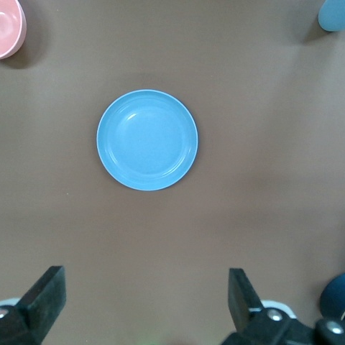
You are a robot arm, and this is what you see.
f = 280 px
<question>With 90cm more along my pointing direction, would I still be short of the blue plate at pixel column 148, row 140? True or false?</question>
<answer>false</answer>
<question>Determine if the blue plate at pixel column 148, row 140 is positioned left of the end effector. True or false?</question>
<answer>true</answer>
